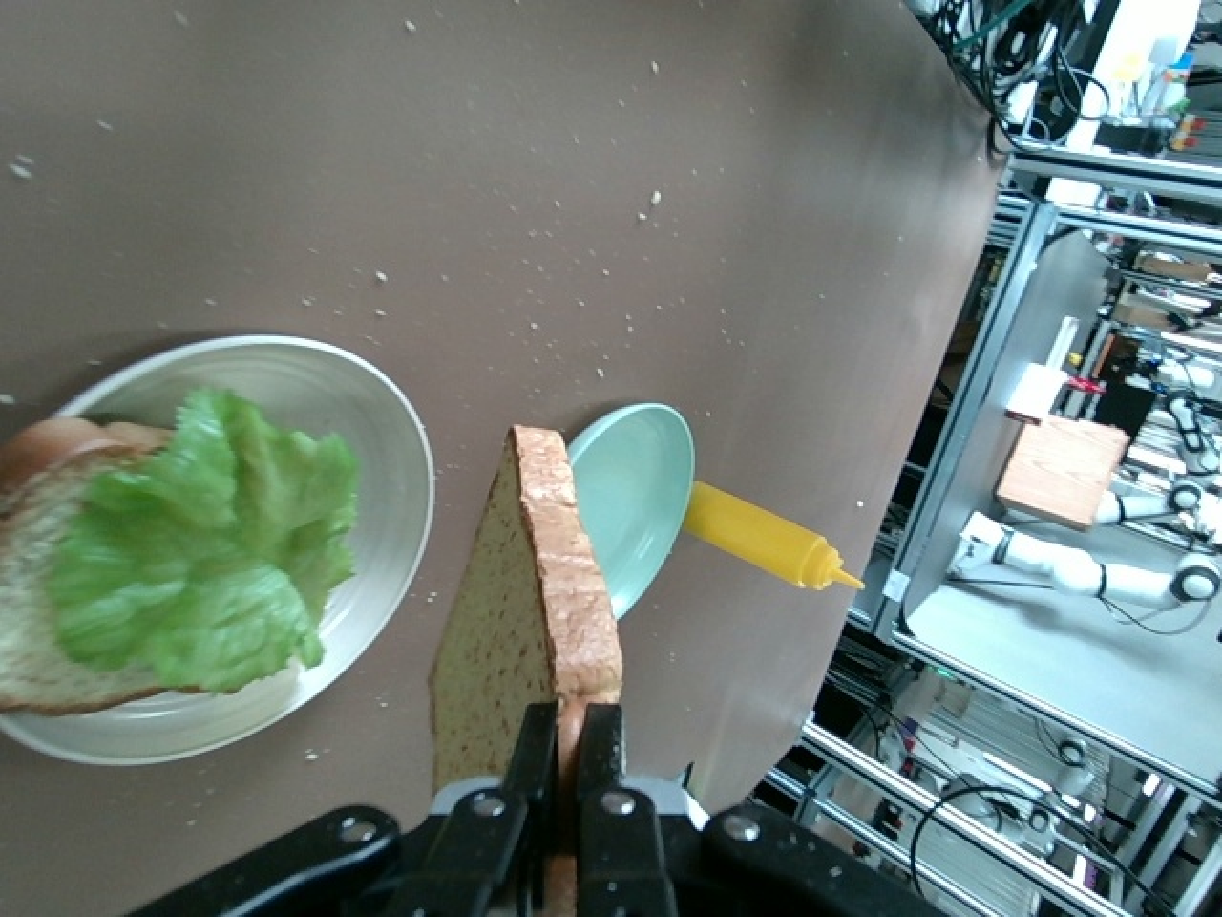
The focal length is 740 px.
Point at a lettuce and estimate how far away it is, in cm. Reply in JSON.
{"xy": [201, 558], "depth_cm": 29.1}
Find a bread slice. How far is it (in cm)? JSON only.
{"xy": [531, 639], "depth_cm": 17.4}
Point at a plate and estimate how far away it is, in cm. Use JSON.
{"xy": [634, 457], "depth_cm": 59.2}
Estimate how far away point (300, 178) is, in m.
0.309
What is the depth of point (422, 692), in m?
0.502
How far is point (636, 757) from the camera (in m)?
0.879
